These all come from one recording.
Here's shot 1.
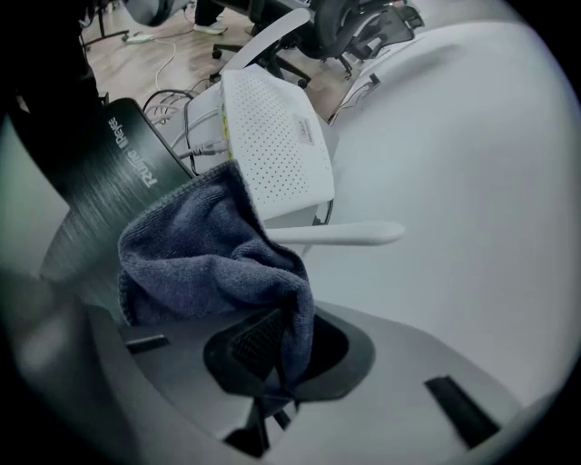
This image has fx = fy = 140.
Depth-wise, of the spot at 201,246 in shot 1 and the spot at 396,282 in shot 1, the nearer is the spot at 201,246 in shot 1.
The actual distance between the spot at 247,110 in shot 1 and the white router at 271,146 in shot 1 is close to 45 mm.
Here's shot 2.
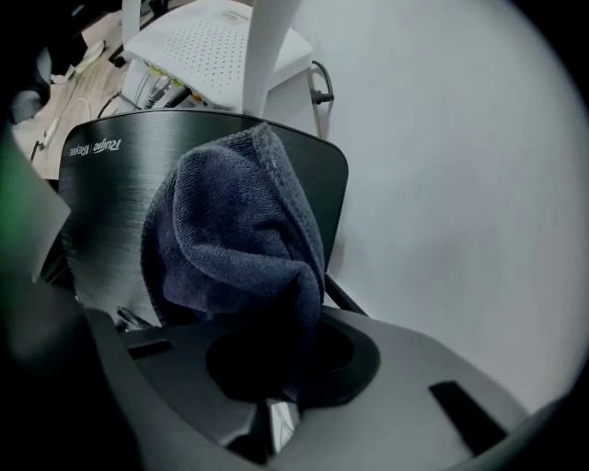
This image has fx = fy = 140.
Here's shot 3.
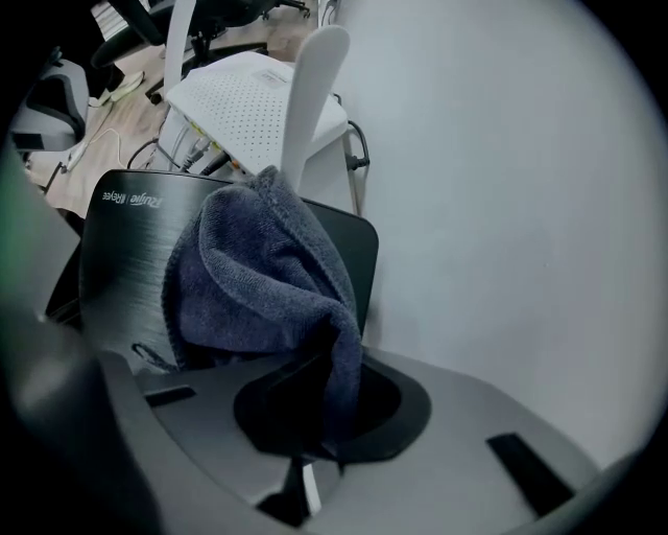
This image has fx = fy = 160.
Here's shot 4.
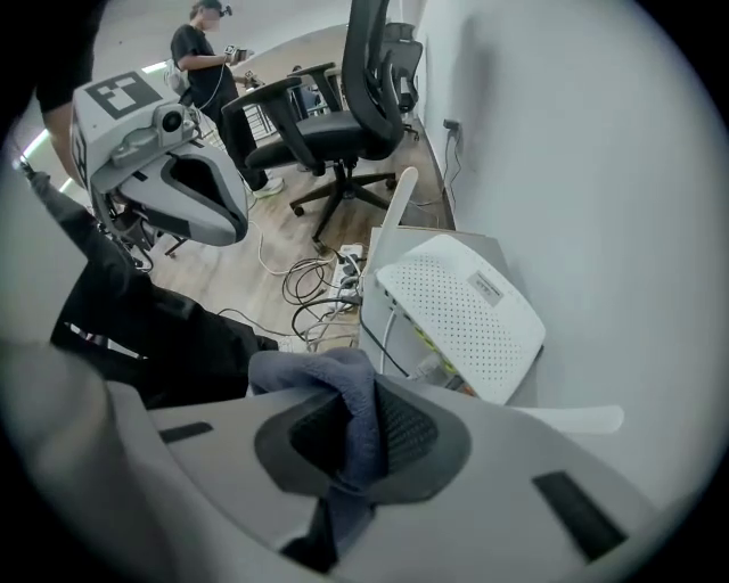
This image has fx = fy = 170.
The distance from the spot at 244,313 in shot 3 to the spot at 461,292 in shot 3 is 152 mm.
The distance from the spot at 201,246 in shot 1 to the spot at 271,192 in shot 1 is 72 mm.
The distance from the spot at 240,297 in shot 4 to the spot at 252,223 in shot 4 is 554 mm.
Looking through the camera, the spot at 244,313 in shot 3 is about 89 mm away.
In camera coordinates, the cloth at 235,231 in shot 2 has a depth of 81 mm.
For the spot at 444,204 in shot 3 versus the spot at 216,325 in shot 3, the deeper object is the spot at 444,204 in shot 3.
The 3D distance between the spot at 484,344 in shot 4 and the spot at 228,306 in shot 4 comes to 958 mm.
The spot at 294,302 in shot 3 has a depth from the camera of 87 mm.
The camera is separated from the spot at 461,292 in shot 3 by 99 mm.
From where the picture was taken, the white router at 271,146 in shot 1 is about 116 mm away.
